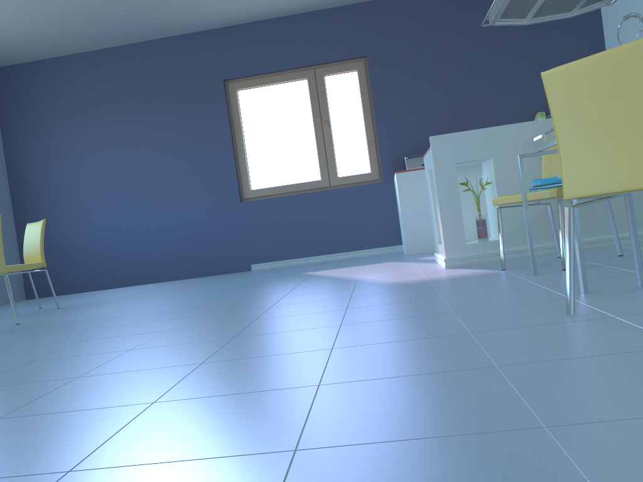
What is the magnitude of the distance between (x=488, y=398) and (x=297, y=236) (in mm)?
4697

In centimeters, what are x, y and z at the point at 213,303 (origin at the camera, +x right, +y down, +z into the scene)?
(-62, 36, 319)

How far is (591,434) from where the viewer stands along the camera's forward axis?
0.80 meters

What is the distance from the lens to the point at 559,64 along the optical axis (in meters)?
5.34

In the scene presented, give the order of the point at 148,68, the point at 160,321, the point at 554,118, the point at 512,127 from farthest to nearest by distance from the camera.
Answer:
the point at 148,68 > the point at 512,127 > the point at 160,321 > the point at 554,118

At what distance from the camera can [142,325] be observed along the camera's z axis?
266 centimetres

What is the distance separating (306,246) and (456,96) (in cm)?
209

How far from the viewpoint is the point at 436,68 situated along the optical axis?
5462 millimetres

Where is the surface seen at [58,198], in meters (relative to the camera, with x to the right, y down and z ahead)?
(-2.79, -0.45, 5.92)

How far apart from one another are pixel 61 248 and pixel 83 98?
1609 mm

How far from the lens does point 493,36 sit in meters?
5.39

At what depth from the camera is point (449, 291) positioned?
2397mm

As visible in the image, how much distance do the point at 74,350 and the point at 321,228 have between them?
143 inches

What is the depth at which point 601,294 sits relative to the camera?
6.09 ft

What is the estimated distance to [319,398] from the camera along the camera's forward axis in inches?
45.3

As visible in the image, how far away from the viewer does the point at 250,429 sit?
3.34 ft

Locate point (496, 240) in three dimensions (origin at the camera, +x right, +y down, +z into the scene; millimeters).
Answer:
(1043, -2, 3322)

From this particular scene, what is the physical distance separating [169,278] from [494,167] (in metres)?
3.72

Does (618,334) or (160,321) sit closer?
(618,334)

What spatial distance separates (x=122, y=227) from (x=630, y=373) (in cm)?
552

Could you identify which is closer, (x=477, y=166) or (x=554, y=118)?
(x=554, y=118)

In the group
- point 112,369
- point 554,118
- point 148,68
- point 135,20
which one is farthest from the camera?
point 148,68

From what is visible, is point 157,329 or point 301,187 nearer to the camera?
point 157,329
